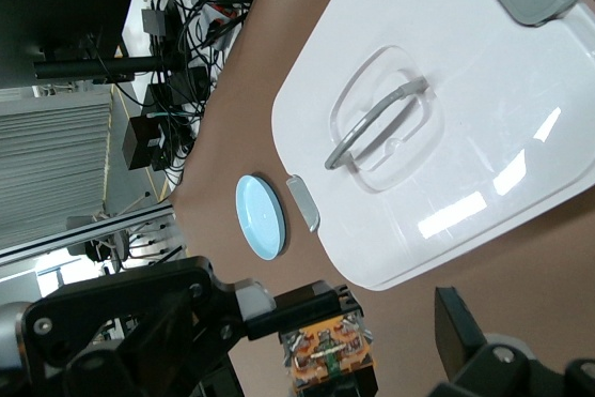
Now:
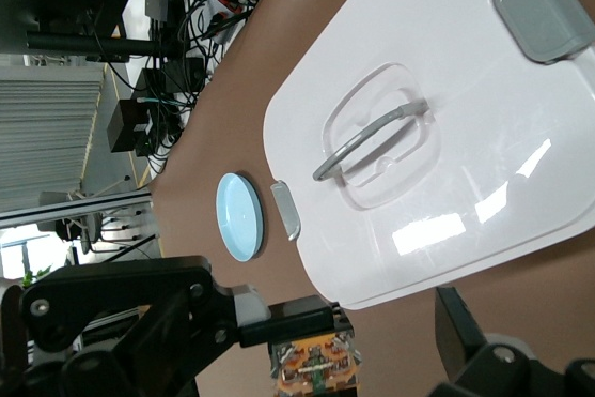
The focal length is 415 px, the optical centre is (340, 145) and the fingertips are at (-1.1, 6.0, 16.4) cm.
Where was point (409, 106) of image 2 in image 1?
[409, 85]
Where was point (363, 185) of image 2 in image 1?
[375, 169]
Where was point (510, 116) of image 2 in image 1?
[507, 81]
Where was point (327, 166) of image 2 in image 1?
[337, 154]
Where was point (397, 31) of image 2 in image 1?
[389, 14]
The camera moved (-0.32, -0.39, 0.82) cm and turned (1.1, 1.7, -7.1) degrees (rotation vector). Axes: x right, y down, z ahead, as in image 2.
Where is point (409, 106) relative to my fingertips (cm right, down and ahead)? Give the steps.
Match in image 1: (409, 85)
Lens distortion: small
Corrected for the turn = (409, 85) rotated by (-1.1, -1.7, 7.1) degrees = (403, 102)
Shift in x = 403 - 409 = -6 px, too small to triangulate
Estimated depth: about 29.3 cm
Right of the camera = (x - centre x) * depth / focal length = (409 - 340) * 29.3 / 415 = 4.9 cm
Down from the camera = (y - centre y) * depth / focal length = (106 - 145) * 29.3 / 415 = -2.8 cm
Offset = (right, down, depth) - fingertips = (4.9, -2.8, 29.3) - (-1.1, 6.0, 16.4) = (6.0, -8.8, 12.9) cm
Would the fingertips close on that exact spot? no
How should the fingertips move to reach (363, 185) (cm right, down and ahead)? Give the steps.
Match in image 1: (375, 169)
Lens distortion: small
Corrected for the turn = (375, 169) rotated by (-1.1, -1.7, 7.1) degrees = (359, 180)
Shift in y = 180 - 185 = -5 px, too small to triangulate
Estimated depth: about 35.8 cm
Right of the camera = (x - centre x) * depth / focal length = (363 - 340) * 35.8 / 415 = 2.0 cm
Down from the camera = (y - centre y) * depth / focal length = (185 - 145) * 35.8 / 415 = 3.5 cm
Offset = (right, down, depth) - fingertips = (2.0, 3.5, 35.8) - (-1.1, 6.0, 16.4) = (3.1, -2.5, 19.4) cm
Would the fingertips close on that exact spot? no
